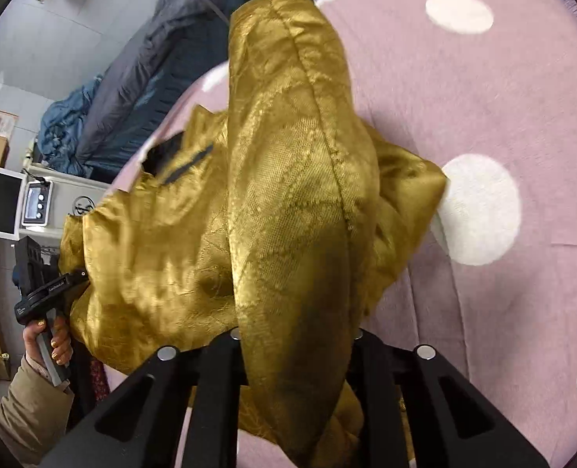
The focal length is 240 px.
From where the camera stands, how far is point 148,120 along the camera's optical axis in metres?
0.913

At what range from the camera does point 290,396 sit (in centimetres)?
6.8

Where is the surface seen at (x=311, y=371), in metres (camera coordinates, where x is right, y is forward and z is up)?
(0.007, 0.068, -0.043)

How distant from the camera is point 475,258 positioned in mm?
148

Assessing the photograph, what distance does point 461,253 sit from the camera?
0.155 m

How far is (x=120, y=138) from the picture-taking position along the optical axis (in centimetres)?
102.9

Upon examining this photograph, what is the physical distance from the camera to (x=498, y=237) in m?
0.135

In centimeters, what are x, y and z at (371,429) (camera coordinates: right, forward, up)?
(2.1, 4.5, -5.1)

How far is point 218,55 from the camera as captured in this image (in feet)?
2.043

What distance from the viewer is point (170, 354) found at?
0.072 meters

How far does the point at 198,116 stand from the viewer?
0.956 feet

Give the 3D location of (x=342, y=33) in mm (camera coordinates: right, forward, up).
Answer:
(72, 236, 266)
